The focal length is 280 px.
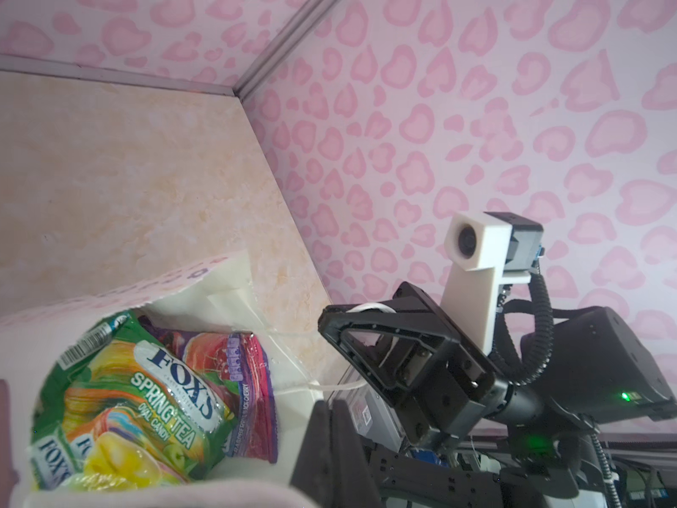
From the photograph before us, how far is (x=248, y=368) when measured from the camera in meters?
0.25

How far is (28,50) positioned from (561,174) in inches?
33.90

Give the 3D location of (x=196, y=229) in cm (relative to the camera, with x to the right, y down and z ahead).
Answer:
(-26.3, -4.2, 51.4)

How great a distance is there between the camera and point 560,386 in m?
0.20

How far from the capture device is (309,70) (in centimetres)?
65.6

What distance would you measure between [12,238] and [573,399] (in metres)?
0.57

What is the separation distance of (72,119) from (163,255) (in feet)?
0.73

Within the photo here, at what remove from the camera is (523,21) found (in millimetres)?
475

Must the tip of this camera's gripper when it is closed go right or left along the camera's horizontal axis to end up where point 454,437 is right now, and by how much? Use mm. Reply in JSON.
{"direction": "right", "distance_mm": 78}

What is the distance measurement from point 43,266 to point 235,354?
298 mm

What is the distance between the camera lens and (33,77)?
1.247 feet

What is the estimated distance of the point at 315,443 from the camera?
7.3cm

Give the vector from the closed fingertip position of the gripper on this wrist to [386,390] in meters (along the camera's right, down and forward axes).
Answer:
(0.037, 0.039, 0.108)

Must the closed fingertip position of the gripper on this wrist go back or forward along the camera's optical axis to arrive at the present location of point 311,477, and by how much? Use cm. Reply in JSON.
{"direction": "back", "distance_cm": 3.1}

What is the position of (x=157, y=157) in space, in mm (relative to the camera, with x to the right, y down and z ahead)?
(-323, -160, 492)

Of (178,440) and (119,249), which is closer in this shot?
(178,440)

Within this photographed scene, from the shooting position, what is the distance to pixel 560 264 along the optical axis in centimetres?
56.6

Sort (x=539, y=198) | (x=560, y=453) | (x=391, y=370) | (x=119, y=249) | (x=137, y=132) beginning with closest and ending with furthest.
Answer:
1. (x=391, y=370)
2. (x=560, y=453)
3. (x=119, y=249)
4. (x=137, y=132)
5. (x=539, y=198)

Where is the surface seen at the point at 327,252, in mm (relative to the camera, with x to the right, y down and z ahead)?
(-34, -4, 806)

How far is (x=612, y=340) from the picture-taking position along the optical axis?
0.620 ft

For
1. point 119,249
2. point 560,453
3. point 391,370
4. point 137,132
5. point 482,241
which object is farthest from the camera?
point 137,132

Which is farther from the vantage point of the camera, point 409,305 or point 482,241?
point 409,305

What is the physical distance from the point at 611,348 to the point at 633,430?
638mm

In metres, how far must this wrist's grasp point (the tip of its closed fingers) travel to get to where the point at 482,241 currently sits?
0.13

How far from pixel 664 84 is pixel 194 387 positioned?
0.71m

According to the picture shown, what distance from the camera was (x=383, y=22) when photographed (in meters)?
0.56
